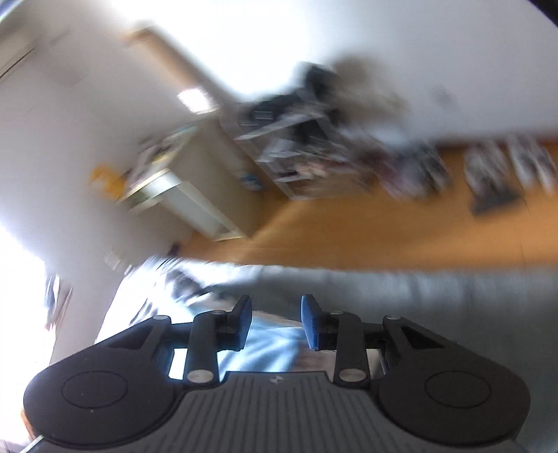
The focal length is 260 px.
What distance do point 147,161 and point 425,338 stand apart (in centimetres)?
162.6

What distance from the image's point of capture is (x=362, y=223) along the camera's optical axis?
43.81 inches

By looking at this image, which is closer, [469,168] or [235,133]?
[469,168]

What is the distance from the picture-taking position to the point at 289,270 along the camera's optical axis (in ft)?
1.812

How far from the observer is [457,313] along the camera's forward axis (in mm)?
295

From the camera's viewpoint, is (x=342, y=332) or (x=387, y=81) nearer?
(x=342, y=332)

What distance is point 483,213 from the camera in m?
0.763

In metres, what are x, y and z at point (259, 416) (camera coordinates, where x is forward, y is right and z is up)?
(0.046, -0.004, -0.038)

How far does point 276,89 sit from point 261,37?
0.905 feet

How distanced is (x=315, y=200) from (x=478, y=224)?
84.0 centimetres

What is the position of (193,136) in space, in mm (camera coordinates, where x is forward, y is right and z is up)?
(1211, -424, 524)

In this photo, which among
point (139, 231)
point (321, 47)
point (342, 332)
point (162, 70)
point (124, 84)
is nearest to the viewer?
point (342, 332)

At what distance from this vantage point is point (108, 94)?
1291 millimetres

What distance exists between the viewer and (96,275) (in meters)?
1.451

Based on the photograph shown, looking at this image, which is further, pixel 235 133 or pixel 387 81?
pixel 235 133

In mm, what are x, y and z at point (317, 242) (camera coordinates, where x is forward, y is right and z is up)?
(1210, 187, -11)

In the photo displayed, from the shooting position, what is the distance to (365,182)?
1.152 m

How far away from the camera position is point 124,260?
1.116 m

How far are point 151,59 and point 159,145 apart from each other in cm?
54.8

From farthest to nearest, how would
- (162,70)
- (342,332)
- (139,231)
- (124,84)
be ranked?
(139,231) → (124,84) → (162,70) → (342,332)

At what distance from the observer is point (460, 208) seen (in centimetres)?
84.8

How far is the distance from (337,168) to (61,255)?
1.746 meters

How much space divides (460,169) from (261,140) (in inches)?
38.33
